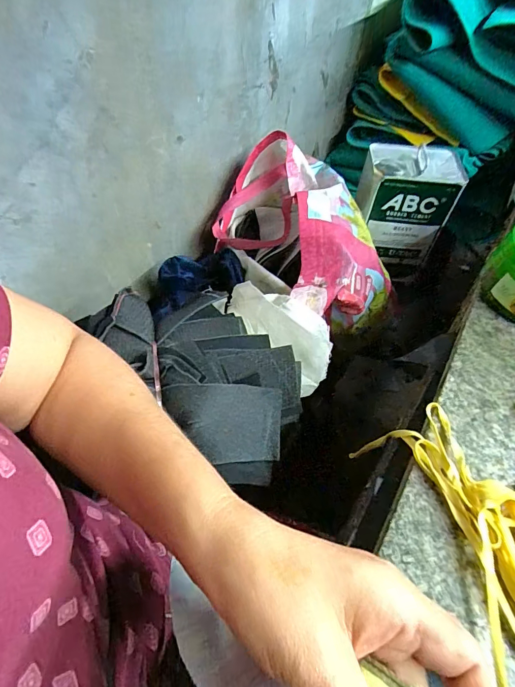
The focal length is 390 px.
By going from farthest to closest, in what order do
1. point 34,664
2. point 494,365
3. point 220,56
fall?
1. point 220,56
2. point 494,365
3. point 34,664

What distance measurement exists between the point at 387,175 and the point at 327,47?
0.981 ft

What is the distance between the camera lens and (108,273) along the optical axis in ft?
1.90

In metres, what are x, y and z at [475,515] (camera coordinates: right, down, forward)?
(0.145, 0.114, 0.256)

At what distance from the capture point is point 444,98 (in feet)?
2.57

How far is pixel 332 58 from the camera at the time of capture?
2.444ft

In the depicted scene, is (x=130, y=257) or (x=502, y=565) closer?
(x=502, y=565)

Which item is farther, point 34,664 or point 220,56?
point 220,56

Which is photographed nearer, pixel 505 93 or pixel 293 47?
pixel 293 47

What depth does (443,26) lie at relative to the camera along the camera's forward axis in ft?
2.18

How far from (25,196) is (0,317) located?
0.30 meters

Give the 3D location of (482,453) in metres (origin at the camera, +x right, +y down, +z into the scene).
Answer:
(0.173, 0.084, 0.296)

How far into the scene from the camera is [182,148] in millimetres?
572

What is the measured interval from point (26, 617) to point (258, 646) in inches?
4.48

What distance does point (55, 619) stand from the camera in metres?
0.22

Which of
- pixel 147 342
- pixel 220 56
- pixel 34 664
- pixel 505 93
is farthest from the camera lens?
pixel 505 93

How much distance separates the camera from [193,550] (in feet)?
0.57

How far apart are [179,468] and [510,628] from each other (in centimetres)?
22.2

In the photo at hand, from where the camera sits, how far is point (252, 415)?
389 mm

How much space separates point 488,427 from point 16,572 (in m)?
0.33

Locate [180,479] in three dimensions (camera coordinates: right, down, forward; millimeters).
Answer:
(-40, 70, 200)

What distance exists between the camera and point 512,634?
231 millimetres

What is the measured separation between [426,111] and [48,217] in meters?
0.78
